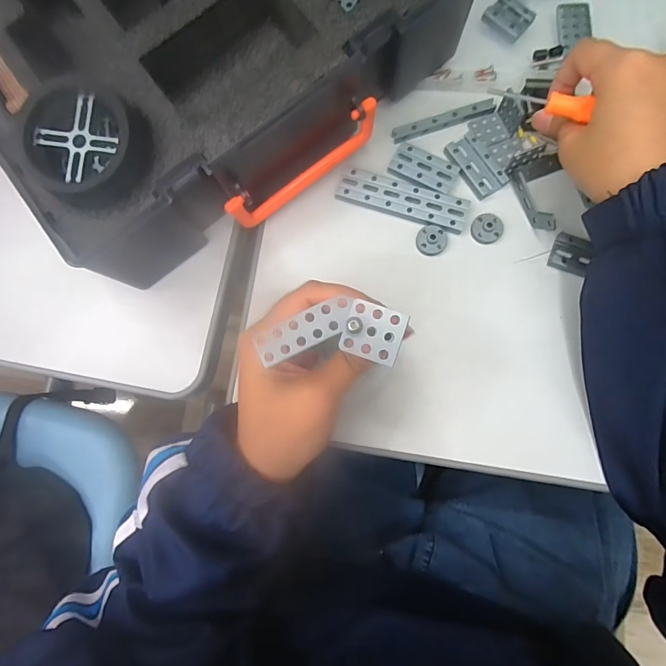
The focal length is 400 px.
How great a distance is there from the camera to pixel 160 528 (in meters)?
0.22

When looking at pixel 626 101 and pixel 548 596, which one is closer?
pixel 626 101

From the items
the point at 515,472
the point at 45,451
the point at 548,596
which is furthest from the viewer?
the point at 45,451

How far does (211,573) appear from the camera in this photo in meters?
0.22

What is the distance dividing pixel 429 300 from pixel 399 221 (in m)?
0.06

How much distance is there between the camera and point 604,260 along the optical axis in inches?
9.30

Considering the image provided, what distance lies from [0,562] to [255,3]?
0.61 m

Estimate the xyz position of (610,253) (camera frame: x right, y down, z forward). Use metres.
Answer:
(0.161, -0.046, 0.231)

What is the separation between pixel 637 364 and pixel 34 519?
0.63 m

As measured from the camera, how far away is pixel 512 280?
0.28m

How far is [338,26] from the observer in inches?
9.30

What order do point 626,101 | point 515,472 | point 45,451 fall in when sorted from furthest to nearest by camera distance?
1. point 45,451
2. point 515,472
3. point 626,101

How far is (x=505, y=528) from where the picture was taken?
40.1 centimetres

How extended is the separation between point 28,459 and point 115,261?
46.2 cm

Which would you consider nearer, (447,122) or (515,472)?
(515,472)

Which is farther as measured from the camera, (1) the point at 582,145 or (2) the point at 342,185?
(2) the point at 342,185

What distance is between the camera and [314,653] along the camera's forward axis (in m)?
0.26

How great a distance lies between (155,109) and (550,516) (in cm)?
47.6

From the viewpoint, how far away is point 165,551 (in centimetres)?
21.4

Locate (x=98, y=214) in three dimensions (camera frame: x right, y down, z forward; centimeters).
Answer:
(-13.8, -7.0, 23.5)

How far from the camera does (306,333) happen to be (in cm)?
17.8

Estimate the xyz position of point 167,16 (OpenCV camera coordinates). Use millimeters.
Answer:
(-100, -192, 242)

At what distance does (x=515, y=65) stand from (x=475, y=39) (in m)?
0.04
